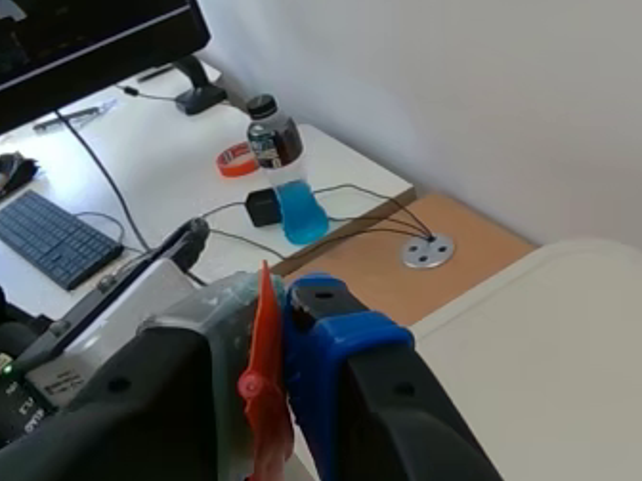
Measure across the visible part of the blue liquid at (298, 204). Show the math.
True size ~ 9.6 cm
Opposite edges: (291, 181), (311, 241)
Size in pixels = sqrt((311 - 291)**2 + (241 - 181)**2) = 63 px
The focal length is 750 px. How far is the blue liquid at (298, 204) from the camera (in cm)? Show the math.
Depth = focal length * true size / size in pixels = 750 * 9.6 / 63 = 114.3 cm
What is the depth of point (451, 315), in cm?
59.6
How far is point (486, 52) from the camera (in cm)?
87.9
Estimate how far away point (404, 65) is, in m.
1.053
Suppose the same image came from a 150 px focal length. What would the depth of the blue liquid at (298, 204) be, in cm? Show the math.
Depth = focal length * true size / size in pixels = 150 * 9.6 / 63 = 22.9 cm
